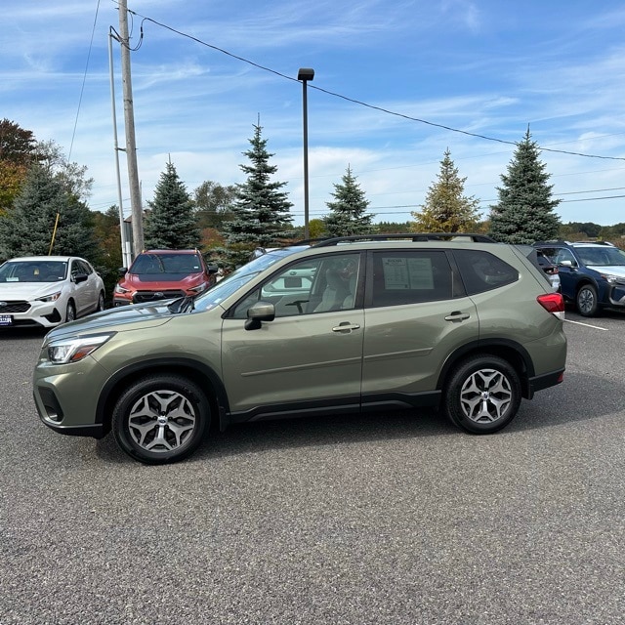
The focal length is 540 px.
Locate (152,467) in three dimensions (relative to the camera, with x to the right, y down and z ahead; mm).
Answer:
(-1201, 1164, 4082)

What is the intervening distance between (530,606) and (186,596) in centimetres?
159

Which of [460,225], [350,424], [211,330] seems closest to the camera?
[211,330]

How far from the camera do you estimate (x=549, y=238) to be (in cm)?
2972

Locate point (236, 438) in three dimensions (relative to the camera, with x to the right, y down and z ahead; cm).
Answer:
(-65, 108, 464)

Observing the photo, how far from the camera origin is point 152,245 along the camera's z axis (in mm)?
28859

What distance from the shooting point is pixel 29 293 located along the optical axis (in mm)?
10023

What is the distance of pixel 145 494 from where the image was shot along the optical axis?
3.64 meters

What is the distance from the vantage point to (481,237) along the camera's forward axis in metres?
5.04

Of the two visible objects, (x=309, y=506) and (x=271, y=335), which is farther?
(x=271, y=335)

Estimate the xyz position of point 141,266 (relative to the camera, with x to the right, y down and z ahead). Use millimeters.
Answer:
(-3925, -1062, 12430)

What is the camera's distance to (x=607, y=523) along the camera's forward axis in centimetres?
320

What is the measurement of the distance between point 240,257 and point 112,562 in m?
23.4

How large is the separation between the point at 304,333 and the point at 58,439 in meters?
2.35

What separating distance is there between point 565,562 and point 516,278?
2629mm

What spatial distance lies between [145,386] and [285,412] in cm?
109

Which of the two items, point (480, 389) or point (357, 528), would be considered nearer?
point (357, 528)

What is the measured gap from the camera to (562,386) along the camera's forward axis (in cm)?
631

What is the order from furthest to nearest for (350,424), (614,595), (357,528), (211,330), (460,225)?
(460,225) > (350,424) > (211,330) > (357,528) > (614,595)

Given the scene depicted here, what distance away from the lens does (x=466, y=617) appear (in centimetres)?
240

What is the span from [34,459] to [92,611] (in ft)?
7.05

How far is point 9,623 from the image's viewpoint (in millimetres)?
2373

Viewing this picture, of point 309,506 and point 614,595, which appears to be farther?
point 309,506
